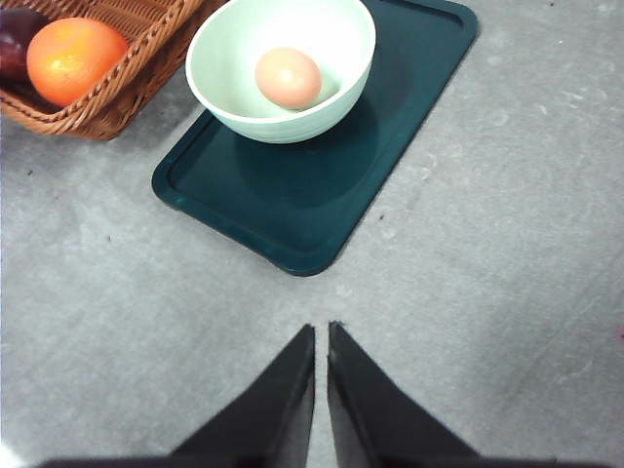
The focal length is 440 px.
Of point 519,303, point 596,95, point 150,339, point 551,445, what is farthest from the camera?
point 596,95

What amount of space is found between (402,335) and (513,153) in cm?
15.3

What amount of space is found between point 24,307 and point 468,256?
1.030 feet

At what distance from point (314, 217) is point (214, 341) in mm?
107

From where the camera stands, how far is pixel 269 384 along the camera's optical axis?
8.9 cm

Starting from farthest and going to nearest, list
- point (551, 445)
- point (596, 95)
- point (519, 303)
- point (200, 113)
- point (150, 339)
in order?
point (200, 113), point (596, 95), point (150, 339), point (519, 303), point (551, 445)

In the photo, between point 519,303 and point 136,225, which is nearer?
point 519,303

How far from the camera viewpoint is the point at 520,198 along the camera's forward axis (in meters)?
0.298

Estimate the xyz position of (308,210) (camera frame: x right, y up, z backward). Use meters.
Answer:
(-0.008, 0.016, -0.315)

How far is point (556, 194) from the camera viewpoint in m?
0.296

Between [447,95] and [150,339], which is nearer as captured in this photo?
[150,339]

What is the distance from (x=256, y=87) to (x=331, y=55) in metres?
0.063

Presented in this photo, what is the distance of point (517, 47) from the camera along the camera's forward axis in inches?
13.87

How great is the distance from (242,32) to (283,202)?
0.134 metres

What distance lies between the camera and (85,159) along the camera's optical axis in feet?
1.221

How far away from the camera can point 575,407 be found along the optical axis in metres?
0.242

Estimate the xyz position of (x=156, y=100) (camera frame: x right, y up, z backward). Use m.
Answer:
(-0.144, 0.116, -0.388)

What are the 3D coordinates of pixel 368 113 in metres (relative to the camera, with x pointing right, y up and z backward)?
(0.037, 0.093, -0.343)

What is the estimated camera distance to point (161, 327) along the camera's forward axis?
0.298 metres

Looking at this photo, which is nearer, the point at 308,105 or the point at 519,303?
the point at 519,303

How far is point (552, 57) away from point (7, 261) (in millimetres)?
449

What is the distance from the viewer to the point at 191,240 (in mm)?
323

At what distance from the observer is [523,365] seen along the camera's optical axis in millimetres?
255
